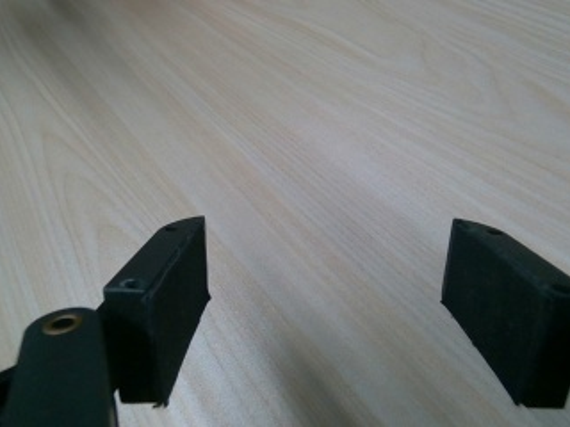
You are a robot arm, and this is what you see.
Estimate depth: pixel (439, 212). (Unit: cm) 14.6 centimeters
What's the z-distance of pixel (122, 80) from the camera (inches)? 9.0 inches
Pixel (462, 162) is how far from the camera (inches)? 6.2 inches
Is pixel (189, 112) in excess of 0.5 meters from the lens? No
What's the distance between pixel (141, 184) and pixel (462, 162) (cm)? 14.1 centimeters
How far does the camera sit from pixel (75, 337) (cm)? 5.9 centimeters
